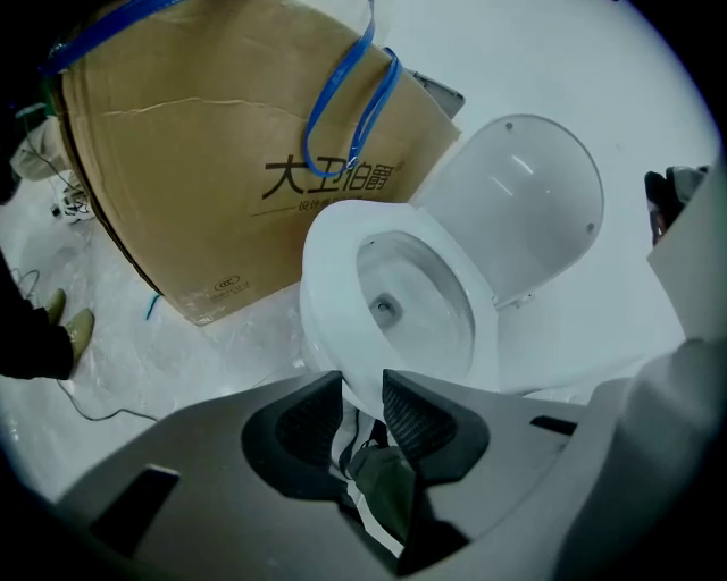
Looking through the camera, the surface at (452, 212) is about 39.0 centimetres away.
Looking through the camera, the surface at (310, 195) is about 32.3 centimetres away.
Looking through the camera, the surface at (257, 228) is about 29.7 centimetres away.
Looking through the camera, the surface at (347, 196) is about 40.6 centimetres away.
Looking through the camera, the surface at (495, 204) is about 32.0 centimetres away.
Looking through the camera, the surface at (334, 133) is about 22.5 centimetres away.
